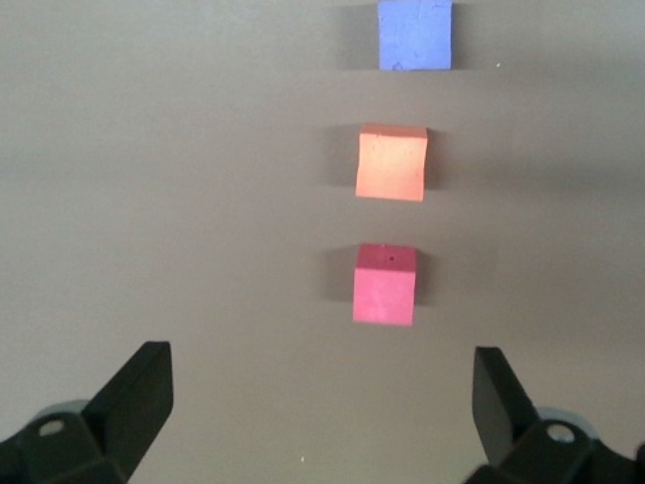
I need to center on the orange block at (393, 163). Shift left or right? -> Right!
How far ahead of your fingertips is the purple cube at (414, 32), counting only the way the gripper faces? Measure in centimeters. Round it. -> Around 29 centimeters to go.
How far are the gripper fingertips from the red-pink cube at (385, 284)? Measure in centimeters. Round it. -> About 34 centimeters straight-line.
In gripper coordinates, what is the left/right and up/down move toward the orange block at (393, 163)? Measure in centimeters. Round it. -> Shift 4 centimeters right and 5 centimeters up.
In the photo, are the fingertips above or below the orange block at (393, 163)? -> In the photo, the fingertips are below the orange block at (393, 163).
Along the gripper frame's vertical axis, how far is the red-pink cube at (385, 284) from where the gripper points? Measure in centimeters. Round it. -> It's 7 centimeters down in the gripper's frame.
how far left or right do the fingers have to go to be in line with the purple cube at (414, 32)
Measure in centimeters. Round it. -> That's 6 centimeters right.
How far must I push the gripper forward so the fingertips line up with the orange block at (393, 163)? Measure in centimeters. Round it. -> 31 centimeters ahead.
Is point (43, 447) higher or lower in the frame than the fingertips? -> Point (43, 447) is lower in the frame.
